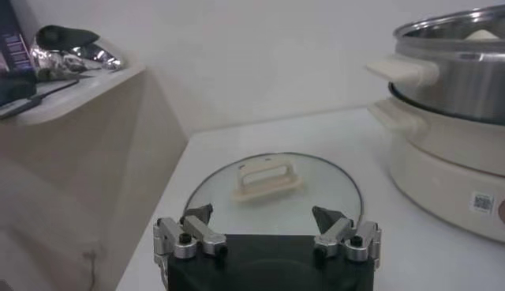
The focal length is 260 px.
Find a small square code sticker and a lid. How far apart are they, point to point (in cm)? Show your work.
Small square code sticker: at (483, 200), depth ≈ 27.8 cm
Lid: at (263, 192), depth ≈ 40.4 cm
Offset across the image ≈ 23.3 cm
Depth offset = 40.4 − 27.8 = 12.6 cm
Total distance = √(offset across the image² + depth offset²) = √(23.3² + 12.6²) = 26.5 cm
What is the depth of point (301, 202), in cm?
40.9
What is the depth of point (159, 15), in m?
0.58
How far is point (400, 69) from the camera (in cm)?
28.4
